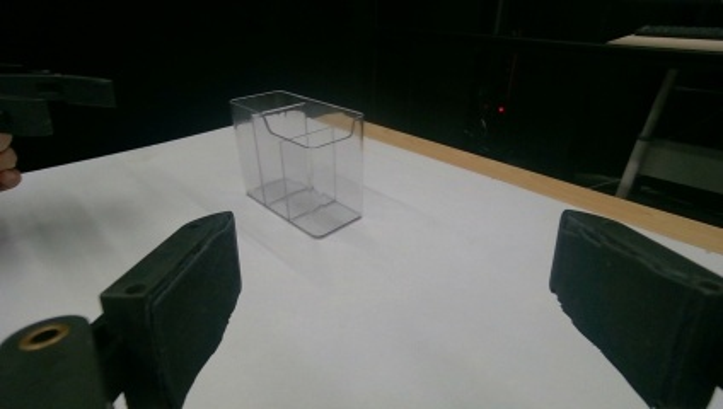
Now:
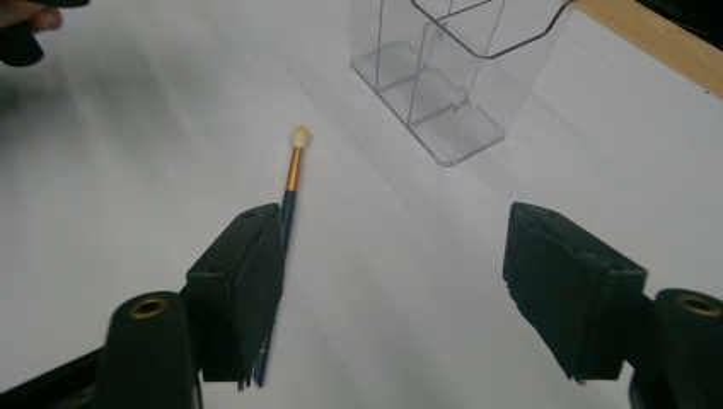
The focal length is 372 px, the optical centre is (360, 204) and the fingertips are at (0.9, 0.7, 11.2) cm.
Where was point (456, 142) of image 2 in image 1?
[325, 224]
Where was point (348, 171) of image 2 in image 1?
[244, 253]
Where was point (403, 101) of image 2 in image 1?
[284, 207]
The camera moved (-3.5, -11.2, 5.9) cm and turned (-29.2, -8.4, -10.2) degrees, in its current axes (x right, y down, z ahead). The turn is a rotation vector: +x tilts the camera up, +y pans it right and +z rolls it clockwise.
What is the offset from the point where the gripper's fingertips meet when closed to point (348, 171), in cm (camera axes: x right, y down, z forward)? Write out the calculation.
Match in image 1: (244, 253)
Lens distortion: small
Without the rotation = (244, 253) rotated by (29.2, 8.4, 10.2) degrees = (306, 40)
Disparity in y = 40 - 171 = -131 px
Pixels from centre = 40 - 204 = -164 px
Depth = (focal length * move down - pixels from centre * move ahead) / disparity = (372 * (-11.2) - (-164) * 5.9) / (-131) = (-4166.4 - (-967.6)) / (-131) = -3198.8 / (-131) = 24.4 cm
Right of the camera = (x - centre x) * depth / focal length = (348 - 360) * 24.4 / 372 = -0.8 cm
Down from the camera = (y - centre y) * depth / focal length = (171 - 204) * 24.4 / 372 = -2.2 cm
Offset = (right, down, depth) - fingertips = (-0.8, -2.2, 24.4) - (0.9, 0.7, 11.2) = (-1.7, -2.9, 13.2) cm
Would the fingertips close on that exact spot? no
